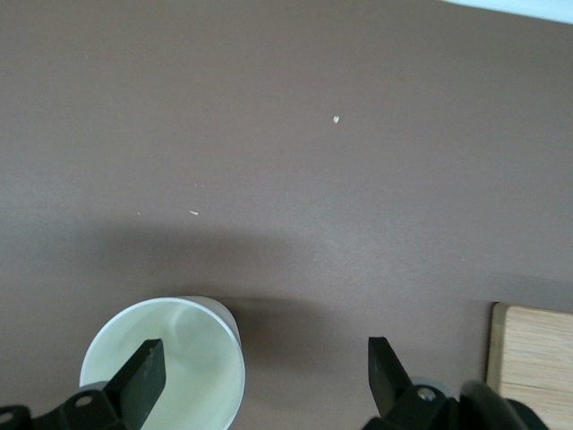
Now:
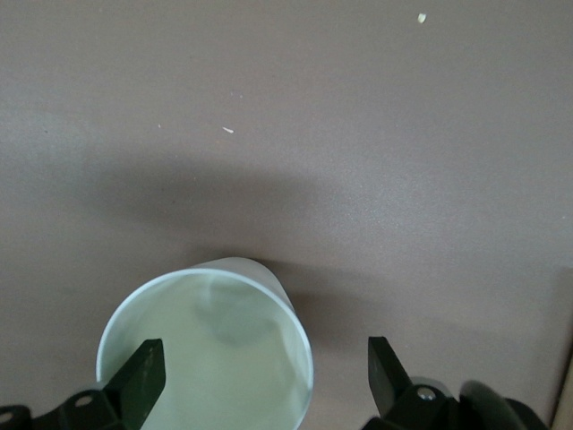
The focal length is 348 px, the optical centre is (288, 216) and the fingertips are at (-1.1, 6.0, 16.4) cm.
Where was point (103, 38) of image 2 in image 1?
[93, 150]
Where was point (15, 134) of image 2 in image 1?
[20, 229]
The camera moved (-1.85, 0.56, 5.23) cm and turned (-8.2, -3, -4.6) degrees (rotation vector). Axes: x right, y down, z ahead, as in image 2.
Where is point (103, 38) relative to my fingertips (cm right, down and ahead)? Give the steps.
In image 1: (93, 150)
Lens distortion: small
Without the rotation = (93, 150) rotated by (8.2, 3, 4.6) degrees = (117, 84)
Disparity in y = 84 - 38 = 46 px
Pixels from centre = 84 - 216 = -132 px
Depth = (focal length * move down - pixels from centre * move ahead) / disparity = (348 * 0.56 - (-132) * 5.23) / 46 = (194.88 - (-690.36)) / 46 = 885.24 / 46 = 19.2 cm
Right of the camera: about -10.4 cm
Down from the camera: about -9.9 cm
From the fingertips = (right, down, depth) - fingertips = (-10.4, -9.9, 19.2) - (-1.1, 6.0, 16.4) = (-9.3, -15.9, 2.8) cm
Would closing now pinch that exact spot? no
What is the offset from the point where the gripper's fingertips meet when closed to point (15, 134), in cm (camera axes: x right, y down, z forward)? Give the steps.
In image 1: (20, 229)
Lens distortion: small
Without the rotation = (20, 229) rotated by (8.2, 3, 4.6) degrees = (47, 159)
Disparity in x = 47 - 15 = 32 px
Pixels from centre = 47 - 288 = -241 px
Depth = (focal length * move right - pixels from centre * move ahead) / disparity = (348 * (-1.85) - (-241) * 5.23) / 32 = (-643.8 - (-1260.43)) / 32 = 616.63 / 32 = 19.3 cm
Right of the camera: about -15.4 cm
Down from the camera: about -4.6 cm
From the fingertips = (right, down, depth) - fingertips = (-15.4, -4.6, 19.3) - (-1.1, 6.0, 16.4) = (-14.3, -10.6, 2.9) cm
Would closing now pinch that exact spot? no
